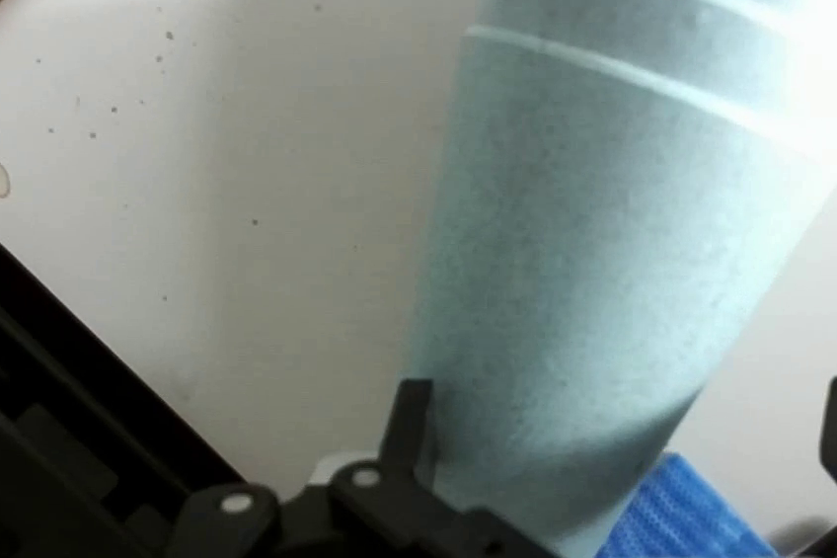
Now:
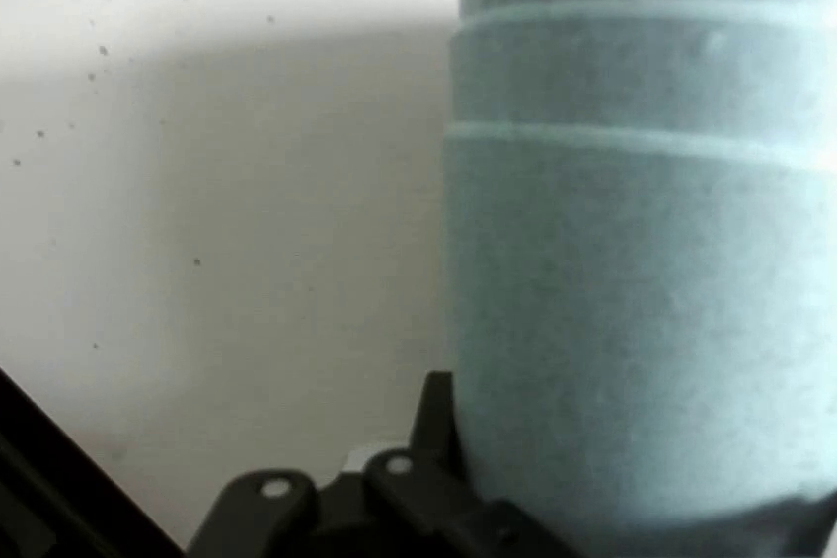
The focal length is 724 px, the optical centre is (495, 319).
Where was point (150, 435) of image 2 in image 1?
[214, 376]
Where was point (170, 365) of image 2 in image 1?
[232, 315]
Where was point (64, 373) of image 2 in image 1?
[137, 323]
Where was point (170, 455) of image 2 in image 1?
[231, 394]
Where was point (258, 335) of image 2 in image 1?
[310, 287]
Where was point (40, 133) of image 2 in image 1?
[116, 110]
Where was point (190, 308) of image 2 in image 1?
[249, 264]
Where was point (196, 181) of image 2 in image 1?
[255, 152]
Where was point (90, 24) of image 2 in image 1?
[160, 13]
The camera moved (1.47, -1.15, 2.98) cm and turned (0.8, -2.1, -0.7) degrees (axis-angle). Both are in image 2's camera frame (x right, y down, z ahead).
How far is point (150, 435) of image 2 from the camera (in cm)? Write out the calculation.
In image 1: (214, 376)
Lens distortion: small
With the camera's turn undone = (214, 376) rotated by (-0.8, 2.1, 0.7) degrees = (243, 382)
Parallax in x = 243 − 150 = 93 px
Pixels from centre = 243 − 495 = -252 px
Depth = (focal length × move right − pixels from centre × move ahead) / parallax = (724 × 1.47 − (-252) × 2.98) / 93 = (1064.28 − (-750.96)) / 93 = 1815.24 / 93 = 19.5 cm
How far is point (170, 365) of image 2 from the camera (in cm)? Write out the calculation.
In image 1: (232, 315)
Lens distortion: small
With the camera's turn undone = (232, 315) rotated by (-0.8, 2.1, 0.7) degrees = (262, 322)
Parallax in x = 262 − 170 = 92 px
Pixels from centre = 262 − 495 = -233 px
Depth = (focal length × move right − pixels from centre × move ahead) / parallax = (724 × 1.47 − (-233) × 2.98) / 92 = (1064.28 − (-694.34)) / 92 = 1758.62 / 92 = 19.1 cm
